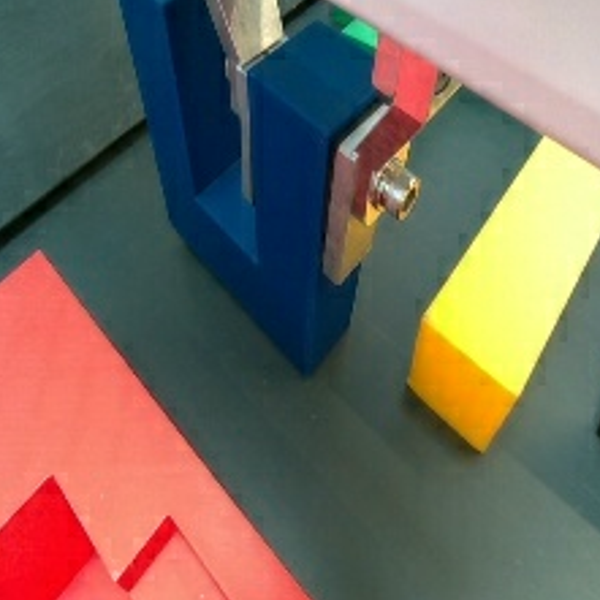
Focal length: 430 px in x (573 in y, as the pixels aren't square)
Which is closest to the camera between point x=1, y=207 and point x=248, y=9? Should be point x=248, y=9.
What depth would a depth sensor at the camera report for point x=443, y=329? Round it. Around 16cm.
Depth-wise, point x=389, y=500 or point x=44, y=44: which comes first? The closer one is point x=389, y=500.
